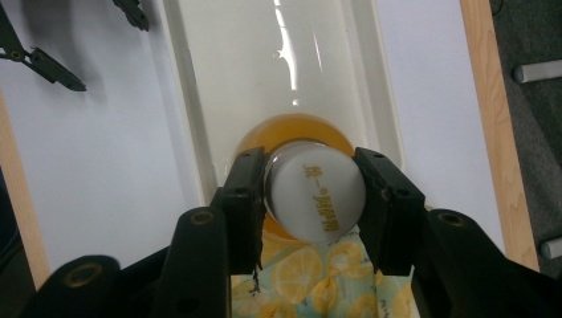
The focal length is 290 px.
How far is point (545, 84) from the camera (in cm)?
117.3
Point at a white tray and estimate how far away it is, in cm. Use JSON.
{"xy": [273, 57], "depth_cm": 30.0}
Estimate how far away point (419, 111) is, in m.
0.34
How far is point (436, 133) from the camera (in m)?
0.35
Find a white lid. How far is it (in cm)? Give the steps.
Pixel: (314, 183)
Edges: (265, 192), (365, 192)
Apparent span = 365 - 265 = 100 px
True span: about 3.1 cm
Distance from the camera = focal length * true span / apparent span = 290 * 3.1 / 100 = 9.0 cm
